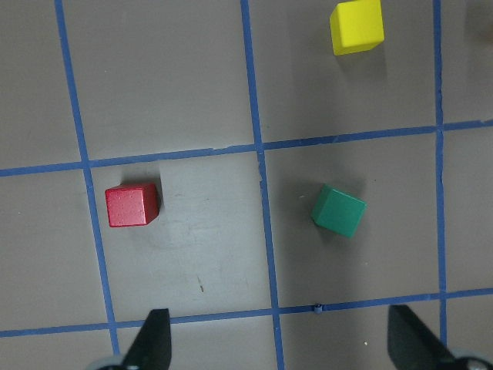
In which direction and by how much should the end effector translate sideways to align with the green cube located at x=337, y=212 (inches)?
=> 3.9 in right
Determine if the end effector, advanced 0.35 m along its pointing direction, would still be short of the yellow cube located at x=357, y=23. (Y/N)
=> N
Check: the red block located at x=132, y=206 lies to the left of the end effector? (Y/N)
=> Y
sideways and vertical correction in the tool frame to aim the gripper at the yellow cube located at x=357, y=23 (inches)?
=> 4.5 in right, 8.6 in up
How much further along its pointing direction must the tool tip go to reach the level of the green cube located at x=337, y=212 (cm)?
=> approximately 28.4 cm
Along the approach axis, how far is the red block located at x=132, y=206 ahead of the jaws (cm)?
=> approximately 28.8 cm
